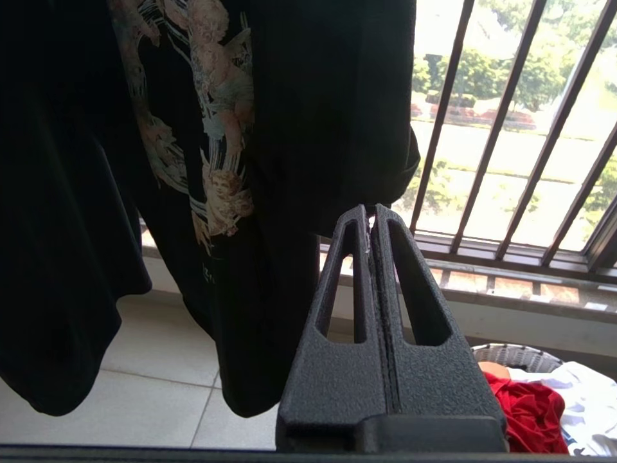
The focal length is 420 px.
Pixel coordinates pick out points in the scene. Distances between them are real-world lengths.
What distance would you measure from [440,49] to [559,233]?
1.902 ft

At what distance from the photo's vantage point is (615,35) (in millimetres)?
761

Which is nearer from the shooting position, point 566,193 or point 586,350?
point 566,193

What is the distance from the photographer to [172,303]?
1.385 meters

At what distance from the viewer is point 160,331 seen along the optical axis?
132.2 cm

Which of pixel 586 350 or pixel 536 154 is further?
pixel 586 350

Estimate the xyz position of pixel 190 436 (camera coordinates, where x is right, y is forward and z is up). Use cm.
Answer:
(-30.7, 109.9, -53.4)

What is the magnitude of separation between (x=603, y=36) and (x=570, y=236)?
1.831 ft

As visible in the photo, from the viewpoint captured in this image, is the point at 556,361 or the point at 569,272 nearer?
the point at 556,361

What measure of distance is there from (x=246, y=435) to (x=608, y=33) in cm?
121.6

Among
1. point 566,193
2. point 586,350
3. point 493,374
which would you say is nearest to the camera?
point 493,374

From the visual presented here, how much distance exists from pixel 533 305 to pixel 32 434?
135.5 cm

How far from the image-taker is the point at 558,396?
71.8 cm

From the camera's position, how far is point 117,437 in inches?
43.13

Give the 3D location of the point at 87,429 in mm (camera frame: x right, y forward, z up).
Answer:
(-576, 1110, -517)

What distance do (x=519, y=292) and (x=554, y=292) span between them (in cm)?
10.1

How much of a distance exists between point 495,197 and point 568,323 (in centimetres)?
42.9

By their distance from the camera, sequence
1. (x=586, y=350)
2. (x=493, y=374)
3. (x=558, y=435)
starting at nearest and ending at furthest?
(x=558, y=435), (x=493, y=374), (x=586, y=350)

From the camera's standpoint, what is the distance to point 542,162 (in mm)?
936

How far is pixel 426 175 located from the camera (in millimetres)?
1007

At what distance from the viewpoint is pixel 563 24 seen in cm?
76.3

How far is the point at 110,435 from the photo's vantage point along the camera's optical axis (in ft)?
3.605

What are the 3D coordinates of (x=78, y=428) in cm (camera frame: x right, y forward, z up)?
(-59.7, 111.0, -51.3)
